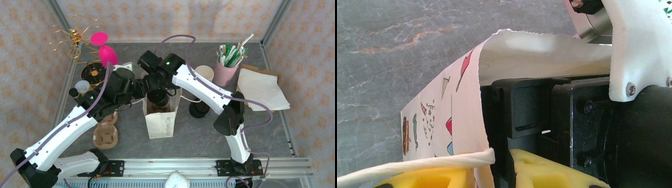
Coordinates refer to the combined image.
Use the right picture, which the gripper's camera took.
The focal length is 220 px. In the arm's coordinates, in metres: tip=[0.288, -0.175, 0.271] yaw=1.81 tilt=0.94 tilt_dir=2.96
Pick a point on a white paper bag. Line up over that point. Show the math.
White paper bag: at (547, 53)
Spot straight below the gripper: (487, 161)
Offset right in the picture: about 0.043 m
Offset up in the picture: about 0.064 m
Picture right, in the arm's axes = (cos(yaw), sin(yaw)) = (cos(1.81), sin(1.81)) = (-0.237, 0.972)
Picture up, in the arm's axes = (-sin(yaw), cos(yaw)) = (-0.972, -0.237)
Move = offset right * picture right + offset up * picture up = 0.043 * (-0.237, 0.972) + 0.064 * (-0.972, -0.237) = (-0.072, 0.027) m
Goal = tip + move = (0.288, -0.175) + (-0.072, 0.027) = (0.216, -0.148) m
Distance to move = sqrt((-0.072)^2 + 0.027^2) = 0.077 m
Already lined up (within 0.02 m)? 0.077 >= 0.02, so no
